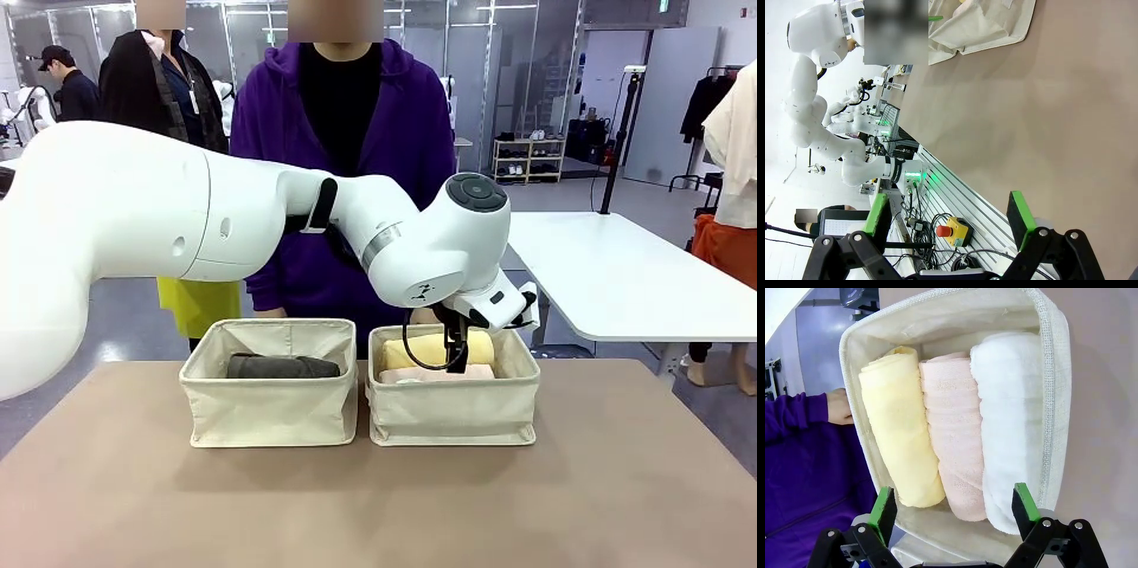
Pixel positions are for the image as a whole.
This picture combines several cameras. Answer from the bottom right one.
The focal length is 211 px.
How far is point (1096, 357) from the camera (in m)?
0.183
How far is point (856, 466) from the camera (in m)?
0.496
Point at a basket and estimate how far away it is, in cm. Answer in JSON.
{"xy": [1053, 393], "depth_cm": 11.7}
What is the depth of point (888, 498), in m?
0.127
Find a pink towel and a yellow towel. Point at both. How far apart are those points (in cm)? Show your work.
Pink towel: pixel (952, 428), depth ≈ 22.9 cm
Yellow towel: pixel (902, 431), depth ≈ 23.9 cm
Gap across the image ≈ 5.8 cm
Depth gap = 23.9 - 22.9 = 1.0 cm
Distance = sqrt(gap across the image^2 + depth gap^2) = sqrt(5.8^2 + 1.0^2) = 5.9 cm
